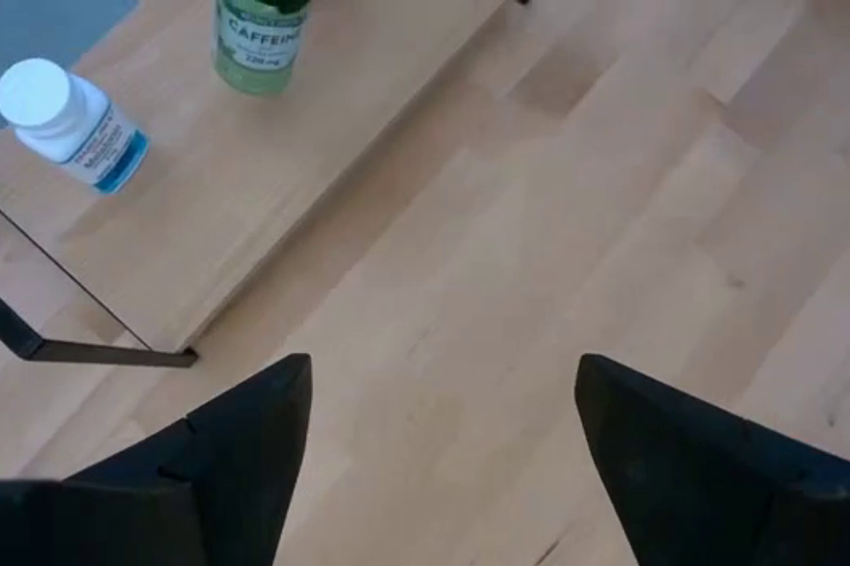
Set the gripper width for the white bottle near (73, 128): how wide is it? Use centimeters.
4.8 centimeters
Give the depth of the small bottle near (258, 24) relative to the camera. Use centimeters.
28.5 centimeters
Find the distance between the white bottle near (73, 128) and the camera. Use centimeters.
28.7 centimeters
